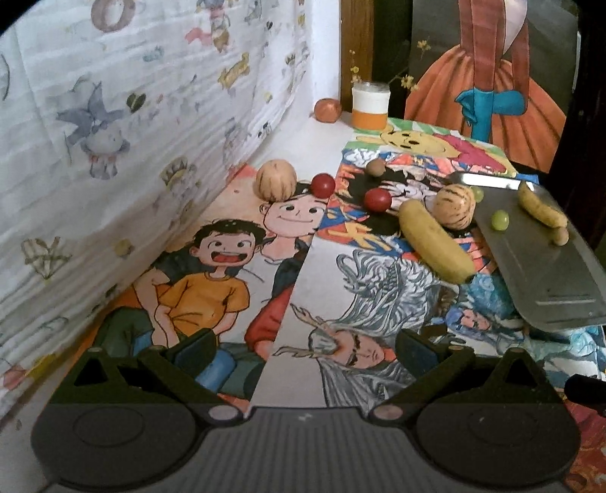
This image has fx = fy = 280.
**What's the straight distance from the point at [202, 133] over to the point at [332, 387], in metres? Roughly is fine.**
0.25 m.

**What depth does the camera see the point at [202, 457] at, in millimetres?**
40 mm.

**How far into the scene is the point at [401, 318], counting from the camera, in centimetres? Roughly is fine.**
22 cm.

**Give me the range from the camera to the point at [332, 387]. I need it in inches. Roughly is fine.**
7 in.

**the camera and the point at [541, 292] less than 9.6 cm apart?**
No.

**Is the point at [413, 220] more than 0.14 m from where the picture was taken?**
Yes.

